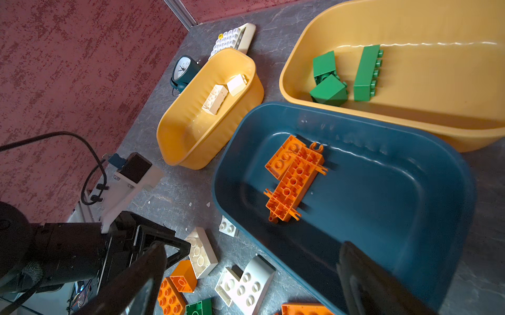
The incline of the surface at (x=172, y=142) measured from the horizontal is 75 degrees.
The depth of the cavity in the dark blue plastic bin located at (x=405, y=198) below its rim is 6 centimetres.
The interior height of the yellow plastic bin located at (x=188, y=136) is 6 centimetres.
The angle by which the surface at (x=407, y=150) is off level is 82 degrees.
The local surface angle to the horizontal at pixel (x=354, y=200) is 2 degrees.
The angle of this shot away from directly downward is 37 degrees.
